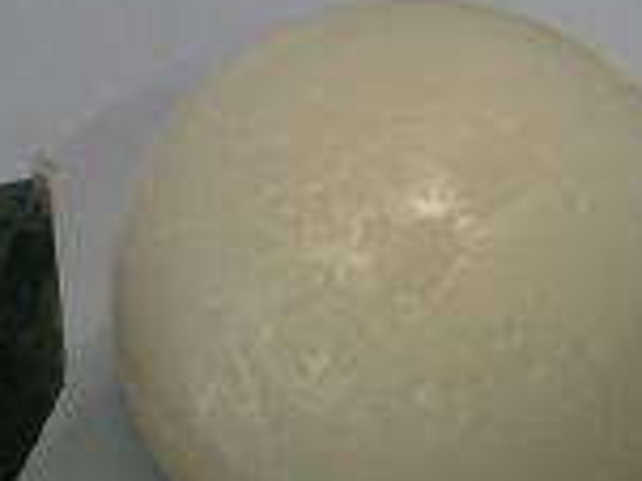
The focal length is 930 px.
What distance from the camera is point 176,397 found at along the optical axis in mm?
88

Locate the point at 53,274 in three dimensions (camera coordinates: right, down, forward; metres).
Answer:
(-0.027, 0.003, 0.094)

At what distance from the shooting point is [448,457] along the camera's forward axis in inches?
3.30

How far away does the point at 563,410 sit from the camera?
86 millimetres

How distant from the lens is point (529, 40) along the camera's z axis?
10.4 cm

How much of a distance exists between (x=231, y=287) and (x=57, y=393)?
0.115ft

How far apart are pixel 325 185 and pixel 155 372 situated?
25 millimetres

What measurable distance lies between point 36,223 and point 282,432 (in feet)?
0.103

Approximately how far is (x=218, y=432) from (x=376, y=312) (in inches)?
0.71

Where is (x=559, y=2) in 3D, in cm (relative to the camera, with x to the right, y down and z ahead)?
(3.9, -3.9, 14.9)

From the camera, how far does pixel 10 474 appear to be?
3.36 inches

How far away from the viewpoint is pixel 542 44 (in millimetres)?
103

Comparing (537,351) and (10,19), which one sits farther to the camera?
(10,19)

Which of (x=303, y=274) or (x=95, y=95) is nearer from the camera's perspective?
(x=303, y=274)

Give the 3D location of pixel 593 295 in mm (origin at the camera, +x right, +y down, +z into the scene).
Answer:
(26, 5, 89)

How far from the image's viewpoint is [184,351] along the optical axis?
0.291 ft

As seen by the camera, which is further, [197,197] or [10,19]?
[10,19]

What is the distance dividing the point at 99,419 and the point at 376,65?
57mm

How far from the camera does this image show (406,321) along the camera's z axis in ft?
0.283

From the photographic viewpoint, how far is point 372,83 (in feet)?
0.319
